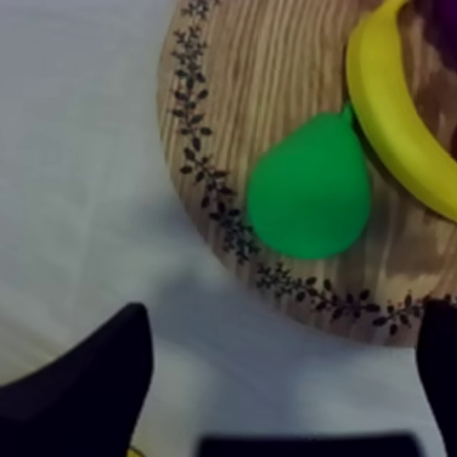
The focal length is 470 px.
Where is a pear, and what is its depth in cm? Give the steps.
Pixel: (309, 195)
Edge pixels: (245, 210), (367, 171)
Size in pixels = sqrt((367 - 245)^2 + (210 - 171)^2) = 128 px
Actual size ≈ 7.0 cm
Distance from the camera = focal length * actual size / size in pixels = 470 * 7.0 / 128 = 25.7 cm
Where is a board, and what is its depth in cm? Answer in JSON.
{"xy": [236, 73], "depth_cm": 28.7}
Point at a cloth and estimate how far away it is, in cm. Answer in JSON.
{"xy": [17, 182], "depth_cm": 33.5}
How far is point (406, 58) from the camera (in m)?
0.274
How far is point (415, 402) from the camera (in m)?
0.319
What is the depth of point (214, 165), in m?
0.296
